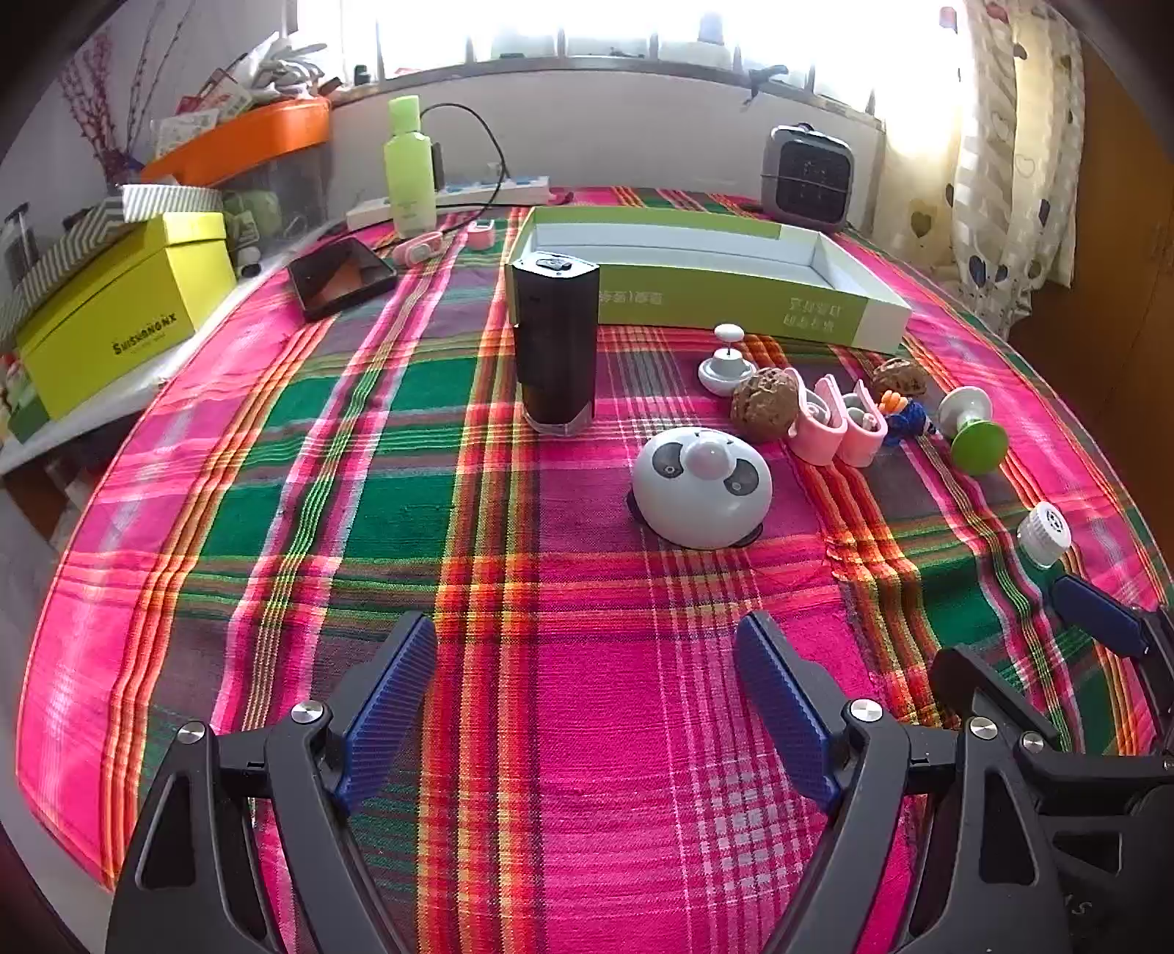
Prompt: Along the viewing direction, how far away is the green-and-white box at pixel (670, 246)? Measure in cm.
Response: 32.0 centimetres

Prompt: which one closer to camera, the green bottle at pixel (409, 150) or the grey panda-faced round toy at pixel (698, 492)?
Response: the grey panda-faced round toy

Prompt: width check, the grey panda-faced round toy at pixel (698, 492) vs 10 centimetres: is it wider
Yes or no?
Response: no

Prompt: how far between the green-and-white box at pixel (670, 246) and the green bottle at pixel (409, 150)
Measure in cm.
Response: 26.8 centimetres

